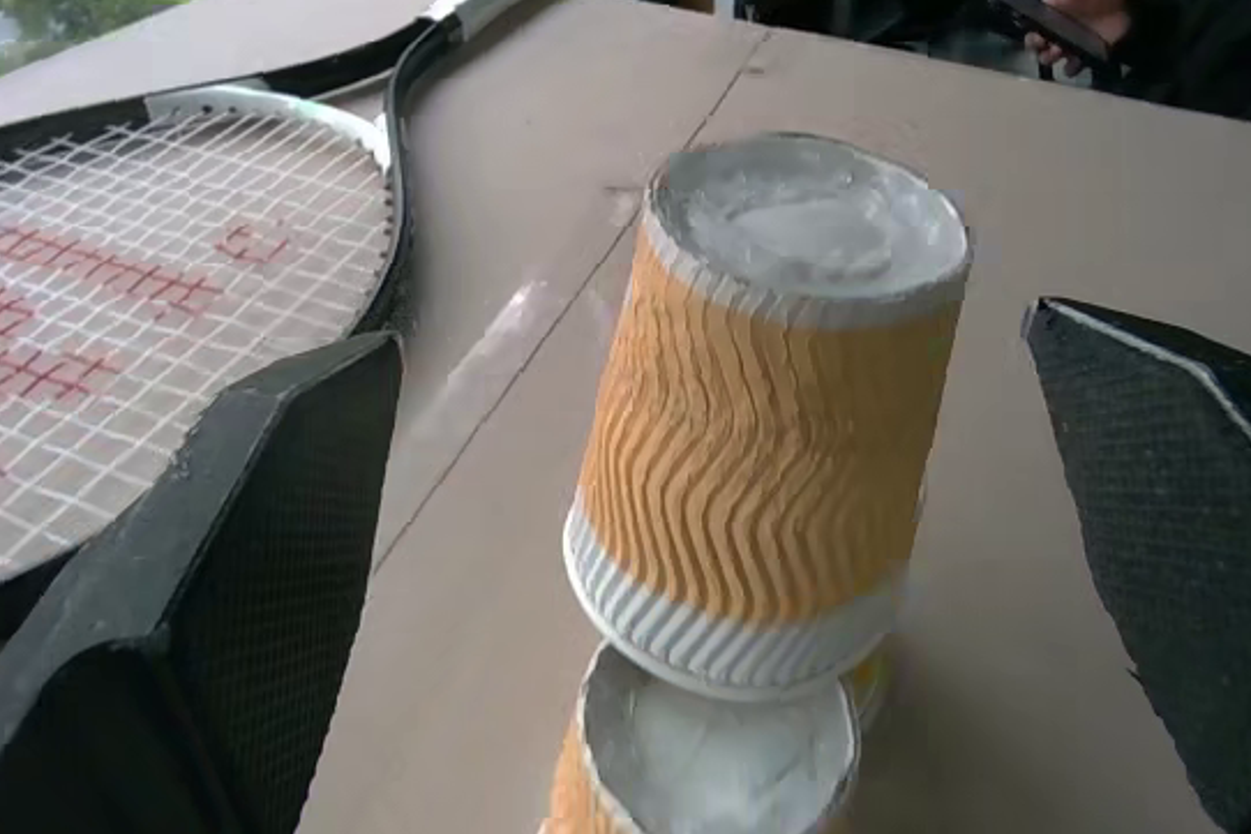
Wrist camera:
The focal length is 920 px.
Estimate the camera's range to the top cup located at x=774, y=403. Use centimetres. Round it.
14 centimeters
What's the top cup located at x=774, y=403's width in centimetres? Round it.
6 centimeters
